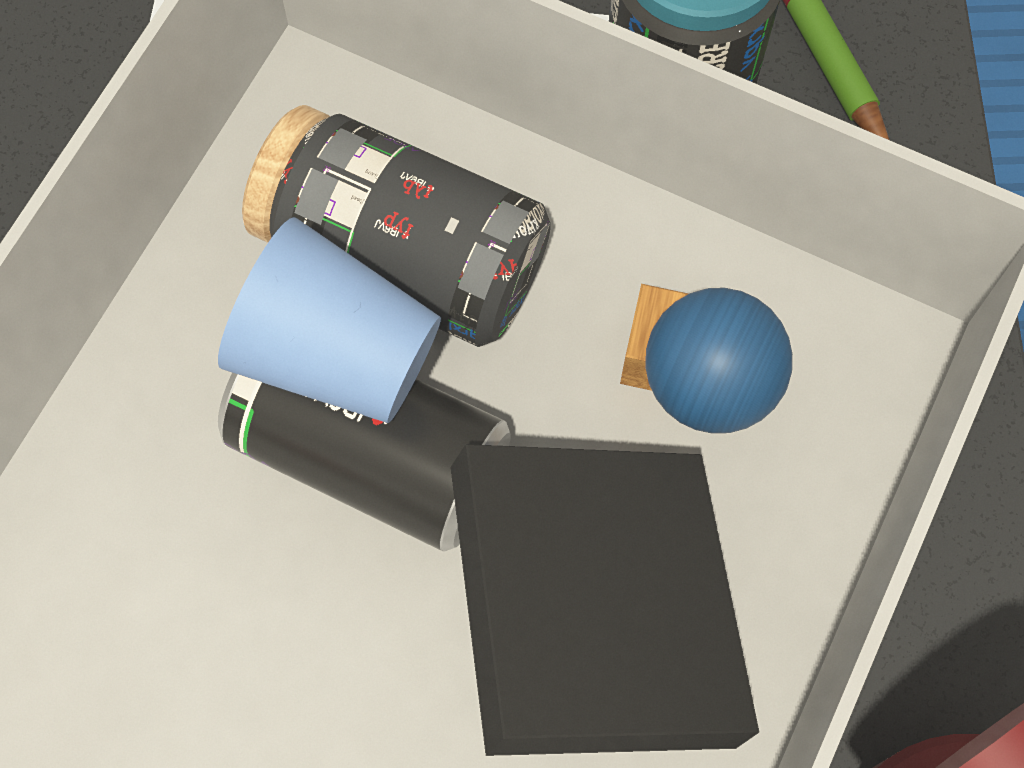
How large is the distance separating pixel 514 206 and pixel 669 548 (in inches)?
6.91

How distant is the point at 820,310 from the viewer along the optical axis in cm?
79.5

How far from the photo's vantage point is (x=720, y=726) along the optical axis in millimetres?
647

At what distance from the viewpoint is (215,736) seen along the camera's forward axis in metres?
0.720

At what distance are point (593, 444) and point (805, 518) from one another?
10.7 centimetres

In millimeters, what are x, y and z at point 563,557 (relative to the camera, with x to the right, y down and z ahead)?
(22, 72, 663)

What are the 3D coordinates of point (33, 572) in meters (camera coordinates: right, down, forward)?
(-0.225, 0.089, 0.746)

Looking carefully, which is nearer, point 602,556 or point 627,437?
point 602,556

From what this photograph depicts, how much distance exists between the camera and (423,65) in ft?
2.695

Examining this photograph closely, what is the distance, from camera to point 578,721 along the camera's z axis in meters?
0.627

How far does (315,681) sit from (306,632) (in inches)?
0.92

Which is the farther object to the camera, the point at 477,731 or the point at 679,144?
the point at 679,144

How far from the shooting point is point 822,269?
803mm

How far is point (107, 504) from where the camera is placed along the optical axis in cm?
75.8

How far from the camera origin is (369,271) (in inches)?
26.71

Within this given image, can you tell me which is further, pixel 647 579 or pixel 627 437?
pixel 627 437

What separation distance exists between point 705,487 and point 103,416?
0.966 ft
